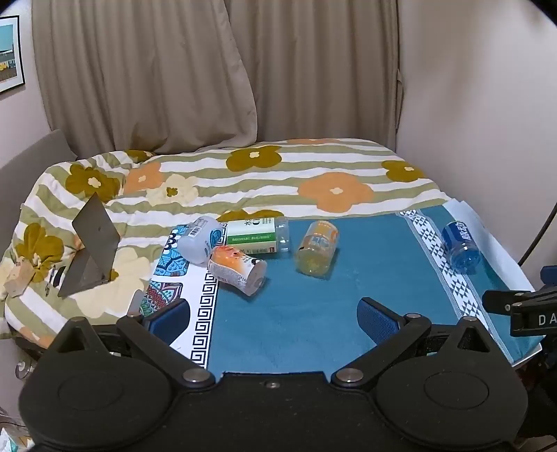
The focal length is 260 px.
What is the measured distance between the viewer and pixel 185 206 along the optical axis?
986 millimetres

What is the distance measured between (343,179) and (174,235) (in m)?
0.75

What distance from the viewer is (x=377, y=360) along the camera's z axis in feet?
0.21

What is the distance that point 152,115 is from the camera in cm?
134.5

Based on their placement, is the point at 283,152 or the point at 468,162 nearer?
the point at 468,162

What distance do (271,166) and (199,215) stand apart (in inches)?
16.24

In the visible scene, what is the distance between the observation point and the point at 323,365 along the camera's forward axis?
31.2 centimetres

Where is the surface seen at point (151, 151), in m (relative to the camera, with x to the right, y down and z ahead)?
(-0.825, -0.606, 1.534)

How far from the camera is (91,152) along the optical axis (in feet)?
4.41

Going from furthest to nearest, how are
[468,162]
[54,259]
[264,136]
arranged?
[264,136] > [468,162] > [54,259]

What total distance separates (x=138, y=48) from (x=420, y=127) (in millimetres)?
1655

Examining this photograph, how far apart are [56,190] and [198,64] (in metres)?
0.97

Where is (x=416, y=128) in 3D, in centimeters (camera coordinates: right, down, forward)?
(80.4, -64.1, 120.6)

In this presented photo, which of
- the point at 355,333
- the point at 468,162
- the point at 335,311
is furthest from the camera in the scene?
the point at 468,162

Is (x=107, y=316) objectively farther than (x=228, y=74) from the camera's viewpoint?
No

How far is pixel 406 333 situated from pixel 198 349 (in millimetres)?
326

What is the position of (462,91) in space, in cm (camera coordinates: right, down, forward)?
(83.3, -66.3, 76.9)

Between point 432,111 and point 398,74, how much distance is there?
0.35 meters

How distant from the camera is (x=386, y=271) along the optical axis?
0.42 m

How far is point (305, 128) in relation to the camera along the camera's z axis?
1.51 meters

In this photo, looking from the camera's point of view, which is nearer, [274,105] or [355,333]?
[355,333]

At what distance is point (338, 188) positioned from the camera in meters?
0.99

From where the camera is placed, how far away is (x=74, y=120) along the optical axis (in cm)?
116.0
